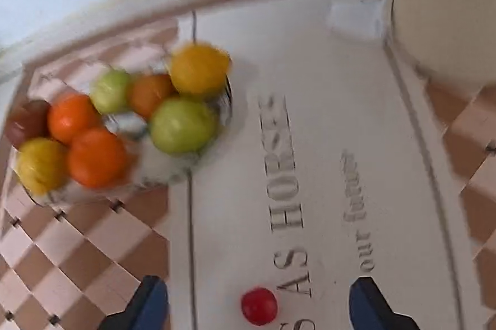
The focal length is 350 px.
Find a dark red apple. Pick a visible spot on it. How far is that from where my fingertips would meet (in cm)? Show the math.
Where the fingertips would meet: pixel (259, 288), depth ≈ 12.9 cm
Dark red apple: pixel (258, 303), depth ≈ 25.9 cm
Forward = object depth - fingertip depth = 25.9 - 12.9 = 13.0 cm
Right of the fingertips ≈ 0.0 cm
Down from the fingertips ≈ 4.9 cm
Straight-line distance = sqrt(forward^2 + right^2 + down^2) = sqrt(13.0^2 + 0.0^2 + 4.9^2) = 13.9 cm
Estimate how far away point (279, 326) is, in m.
0.269
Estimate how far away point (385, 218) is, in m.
0.284
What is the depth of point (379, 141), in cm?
31.0
